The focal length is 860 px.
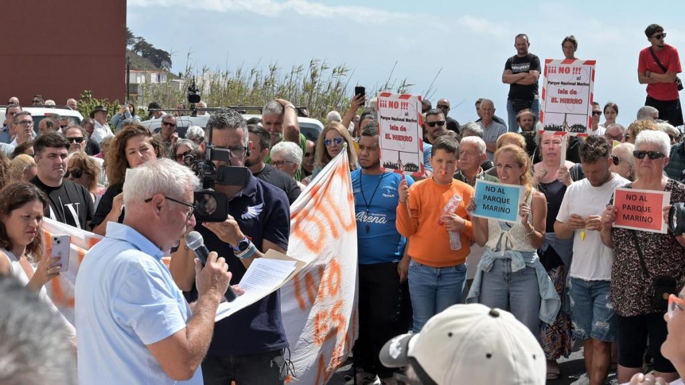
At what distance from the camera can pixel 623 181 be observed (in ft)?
21.5

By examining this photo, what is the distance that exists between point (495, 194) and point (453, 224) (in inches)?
18.5

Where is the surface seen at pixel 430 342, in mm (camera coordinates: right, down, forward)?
(210, 358, 2041)

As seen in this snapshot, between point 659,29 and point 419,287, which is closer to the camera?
point 419,287

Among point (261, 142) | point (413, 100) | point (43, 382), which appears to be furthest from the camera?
point (413, 100)

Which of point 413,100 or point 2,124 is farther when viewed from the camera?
point 2,124

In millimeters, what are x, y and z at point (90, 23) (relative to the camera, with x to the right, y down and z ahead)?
(-8272, -5547, 28094)

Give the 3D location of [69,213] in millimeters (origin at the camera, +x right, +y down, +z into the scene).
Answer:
(-2017, 156, 6328)

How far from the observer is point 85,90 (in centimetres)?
2683

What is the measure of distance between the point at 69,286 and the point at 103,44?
24343mm

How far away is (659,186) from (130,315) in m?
4.17

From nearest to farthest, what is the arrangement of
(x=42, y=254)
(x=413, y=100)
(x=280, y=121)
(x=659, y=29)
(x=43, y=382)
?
1. (x=43, y=382)
2. (x=42, y=254)
3. (x=413, y=100)
4. (x=280, y=121)
5. (x=659, y=29)

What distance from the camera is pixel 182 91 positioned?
2266 centimetres

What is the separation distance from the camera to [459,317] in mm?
2029

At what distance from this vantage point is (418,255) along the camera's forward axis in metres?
6.81

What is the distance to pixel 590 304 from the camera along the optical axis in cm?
660

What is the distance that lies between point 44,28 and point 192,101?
14682 mm

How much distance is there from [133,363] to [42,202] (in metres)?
2.45

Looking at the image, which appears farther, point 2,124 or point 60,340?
point 2,124

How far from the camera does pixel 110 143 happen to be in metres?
5.77

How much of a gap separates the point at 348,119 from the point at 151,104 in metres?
10.8

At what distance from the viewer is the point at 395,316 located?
708 centimetres

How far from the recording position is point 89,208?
6.59m
